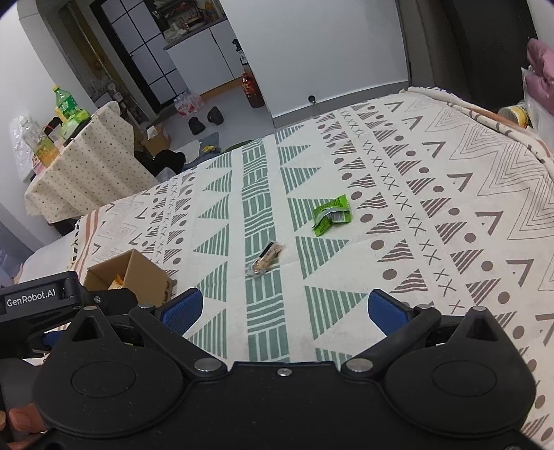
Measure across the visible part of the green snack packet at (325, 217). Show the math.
Physical size ≈ 5.5 cm
Opposite edges: (313, 223), (349, 207)
Size in the image = √((349 - 313)² + (223 - 207)²) = 39 px
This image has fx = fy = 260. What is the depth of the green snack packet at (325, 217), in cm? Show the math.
Depth = focal length · physical size / size in the image = 260 · 5.5 / 39 = 36.7 cm
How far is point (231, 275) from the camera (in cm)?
37.6
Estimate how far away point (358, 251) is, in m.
0.327
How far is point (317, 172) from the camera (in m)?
0.446
